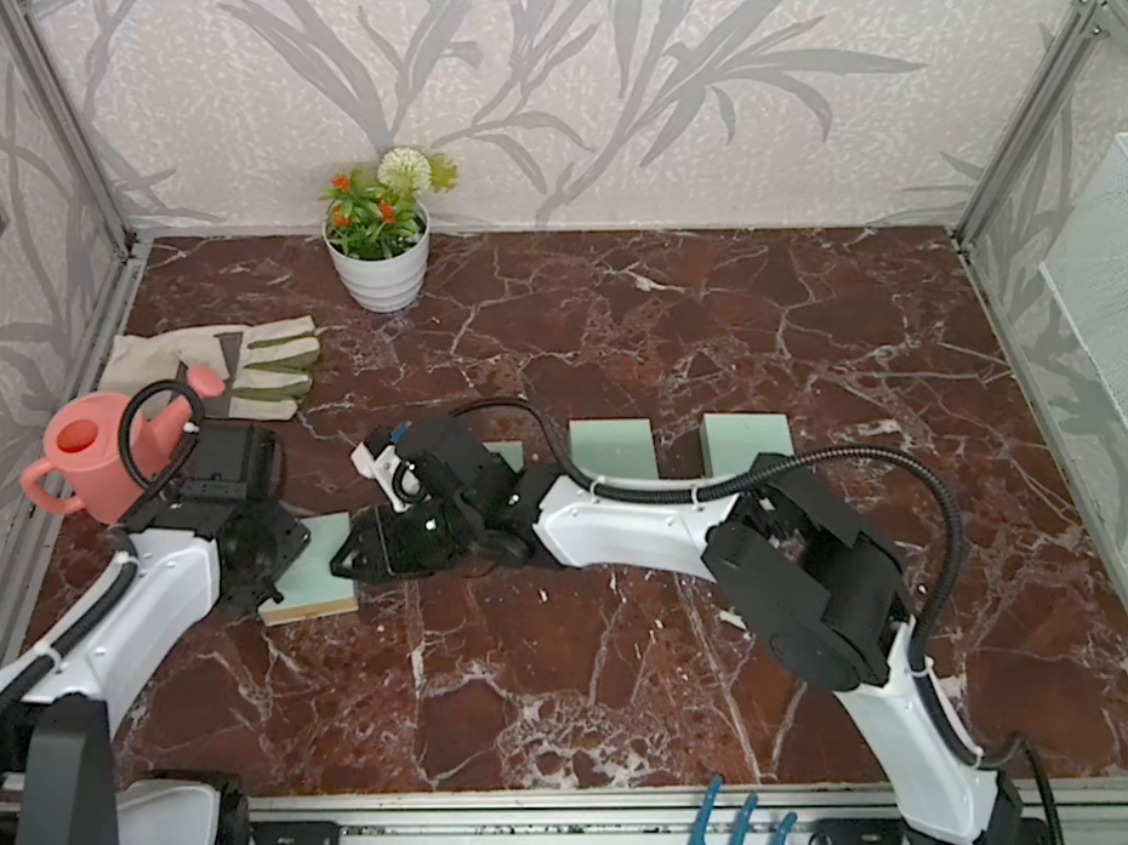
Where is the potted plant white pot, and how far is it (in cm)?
(377, 223), 102.4 cm
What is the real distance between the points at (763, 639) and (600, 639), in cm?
34.7
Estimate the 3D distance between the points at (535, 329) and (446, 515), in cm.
39.1
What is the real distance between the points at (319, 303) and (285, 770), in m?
0.553
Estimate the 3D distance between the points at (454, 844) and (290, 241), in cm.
76.7
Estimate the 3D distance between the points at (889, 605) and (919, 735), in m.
0.101
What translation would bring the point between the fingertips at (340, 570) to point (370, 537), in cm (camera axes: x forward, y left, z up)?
-7.2, -4.1, 5.0
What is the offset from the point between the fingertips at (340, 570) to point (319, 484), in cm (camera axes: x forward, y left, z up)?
11.6, 4.5, 6.2
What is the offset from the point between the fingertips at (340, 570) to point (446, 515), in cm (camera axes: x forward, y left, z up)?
-8.8, -11.1, 7.4
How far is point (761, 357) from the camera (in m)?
1.101
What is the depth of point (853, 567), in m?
0.563
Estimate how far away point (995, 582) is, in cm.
91.7
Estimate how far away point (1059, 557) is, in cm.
94.1
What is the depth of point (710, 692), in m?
0.849
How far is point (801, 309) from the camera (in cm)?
115.5
